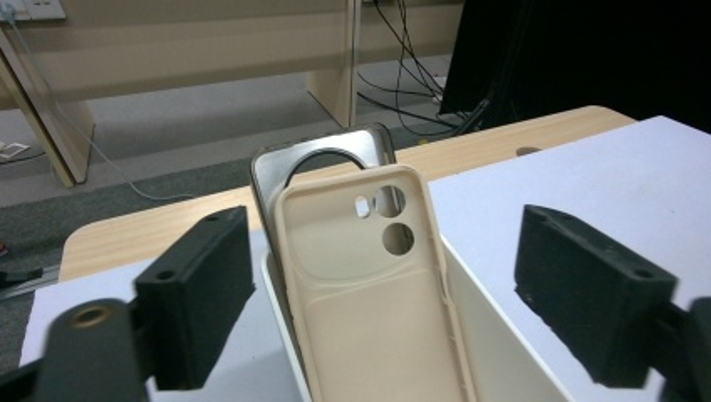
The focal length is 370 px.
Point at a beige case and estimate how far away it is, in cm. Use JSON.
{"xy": [374, 310], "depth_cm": 19.0}
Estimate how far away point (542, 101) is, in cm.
134.0
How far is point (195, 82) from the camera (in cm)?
146.6
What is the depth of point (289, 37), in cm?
148.1
